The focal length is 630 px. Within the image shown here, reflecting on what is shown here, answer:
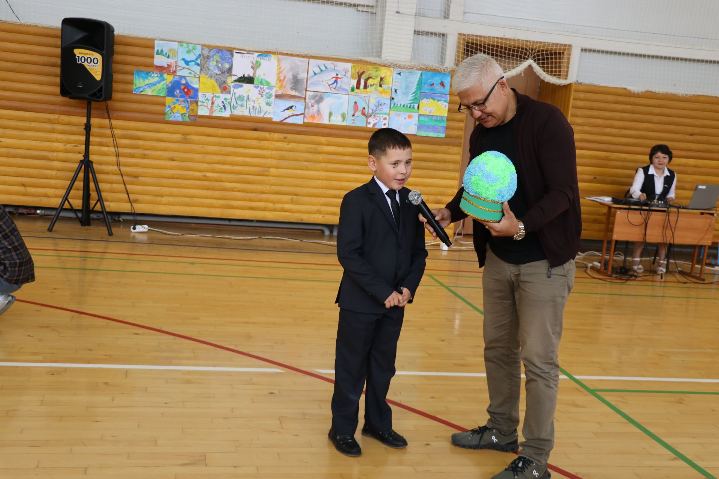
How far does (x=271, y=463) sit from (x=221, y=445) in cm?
24

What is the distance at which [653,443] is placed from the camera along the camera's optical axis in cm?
280

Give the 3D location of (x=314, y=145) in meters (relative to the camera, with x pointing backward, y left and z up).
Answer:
(-7.56, 0.55, 1.13)

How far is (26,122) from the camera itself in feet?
23.2

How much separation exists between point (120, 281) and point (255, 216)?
2.84 m

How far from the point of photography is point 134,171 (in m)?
7.29

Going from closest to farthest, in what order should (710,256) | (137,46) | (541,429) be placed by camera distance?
(541,429) → (137,46) → (710,256)

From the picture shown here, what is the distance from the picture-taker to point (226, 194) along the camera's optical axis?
295 inches

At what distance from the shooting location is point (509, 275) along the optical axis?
237cm

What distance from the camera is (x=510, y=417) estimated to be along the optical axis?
261 cm

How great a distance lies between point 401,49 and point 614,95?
2821mm

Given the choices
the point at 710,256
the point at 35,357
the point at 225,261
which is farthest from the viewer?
the point at 710,256

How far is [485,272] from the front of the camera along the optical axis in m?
2.49

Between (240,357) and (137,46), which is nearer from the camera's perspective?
(240,357)

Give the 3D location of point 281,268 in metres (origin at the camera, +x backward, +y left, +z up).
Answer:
(-5.87, 0.73, -0.27)

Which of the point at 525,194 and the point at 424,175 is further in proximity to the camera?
the point at 424,175

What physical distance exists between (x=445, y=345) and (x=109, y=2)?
5.71 meters

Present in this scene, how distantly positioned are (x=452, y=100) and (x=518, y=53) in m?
1.03

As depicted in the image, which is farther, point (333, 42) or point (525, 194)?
point (333, 42)

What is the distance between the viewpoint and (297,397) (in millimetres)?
3004

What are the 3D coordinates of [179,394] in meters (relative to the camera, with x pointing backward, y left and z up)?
(-2.91, 0.83, -0.72)

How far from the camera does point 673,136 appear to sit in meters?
8.18

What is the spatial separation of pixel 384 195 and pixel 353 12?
569 cm
